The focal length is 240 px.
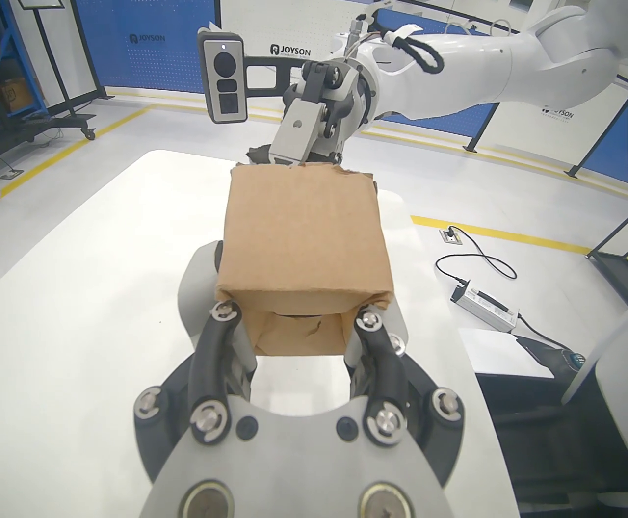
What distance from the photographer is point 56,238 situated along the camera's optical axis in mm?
315

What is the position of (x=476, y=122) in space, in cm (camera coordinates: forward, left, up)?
(255.0, -202.3, 161.4)

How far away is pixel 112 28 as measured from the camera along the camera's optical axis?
2119 millimetres

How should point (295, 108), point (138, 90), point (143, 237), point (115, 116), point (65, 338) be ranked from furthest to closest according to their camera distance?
point (138, 90), point (115, 116), point (143, 237), point (65, 338), point (295, 108)

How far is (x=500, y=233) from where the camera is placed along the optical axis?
5.264 ft

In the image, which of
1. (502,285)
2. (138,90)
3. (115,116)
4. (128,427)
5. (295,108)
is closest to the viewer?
(295,108)

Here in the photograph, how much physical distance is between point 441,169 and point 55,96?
12.600ft

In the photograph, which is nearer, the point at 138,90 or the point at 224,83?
the point at 224,83

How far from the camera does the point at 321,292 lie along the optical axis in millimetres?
92

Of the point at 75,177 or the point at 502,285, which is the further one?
the point at 75,177

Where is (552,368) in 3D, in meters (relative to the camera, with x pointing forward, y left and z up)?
(0.544, -0.644, -0.268)

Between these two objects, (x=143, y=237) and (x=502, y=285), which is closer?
(x=143, y=237)

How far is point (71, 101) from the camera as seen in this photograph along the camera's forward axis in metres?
2.222

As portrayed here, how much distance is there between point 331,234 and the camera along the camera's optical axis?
4.10 inches

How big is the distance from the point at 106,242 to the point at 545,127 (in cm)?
414.8

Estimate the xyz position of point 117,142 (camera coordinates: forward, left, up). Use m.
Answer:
(1.843, 1.499, 0.992)

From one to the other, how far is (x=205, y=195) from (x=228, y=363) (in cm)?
41.7

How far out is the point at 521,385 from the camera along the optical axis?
1.704 feet

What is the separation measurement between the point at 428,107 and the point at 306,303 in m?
0.292

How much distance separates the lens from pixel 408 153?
7.950 feet

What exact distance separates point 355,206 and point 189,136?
8.094 ft

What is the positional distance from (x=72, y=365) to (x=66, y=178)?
75.22 inches

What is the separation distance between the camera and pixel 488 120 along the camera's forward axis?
2.508 meters
